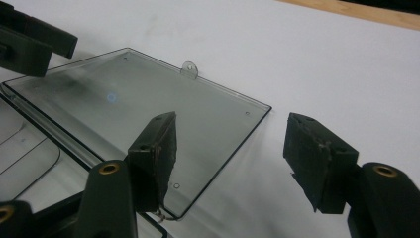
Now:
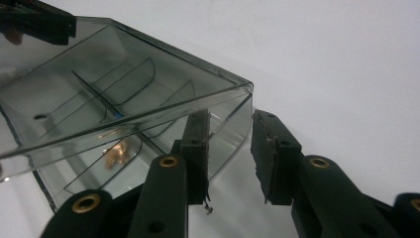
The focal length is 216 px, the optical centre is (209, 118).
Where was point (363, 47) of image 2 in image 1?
[310, 108]
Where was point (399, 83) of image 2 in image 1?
hidden
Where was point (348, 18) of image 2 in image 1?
[294, 67]
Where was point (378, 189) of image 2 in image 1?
out of view
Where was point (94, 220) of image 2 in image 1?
on the gripper
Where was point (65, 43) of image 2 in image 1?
moved
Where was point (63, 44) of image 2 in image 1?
moved
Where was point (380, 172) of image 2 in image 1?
out of view
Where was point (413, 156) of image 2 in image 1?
out of view
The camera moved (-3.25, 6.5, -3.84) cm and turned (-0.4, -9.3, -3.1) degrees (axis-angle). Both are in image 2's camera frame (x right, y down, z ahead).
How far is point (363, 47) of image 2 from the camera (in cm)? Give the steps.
Match in image 1: (310, 108)
Lens distortion: small
With the camera's turn undone = (310, 108) rotated by (0.4, 9.3, 3.1) degrees = (357, 112)
Parallax in y = 112 - 47 = 65 px
Pixels from centre = 112 - 118 = -6 px
Depth = (focal length * move down - pixels from centre * move ahead) / parallax = (216 * 6.5 - (-6) * (-3.84)) / 65 = (1404 - 23.04) / 65 = 1380.96 / 65 = 21.2 cm
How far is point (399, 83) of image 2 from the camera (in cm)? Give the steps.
Match in image 1: hidden, so can't triangulate
Estimated depth ≈ 17.6 cm
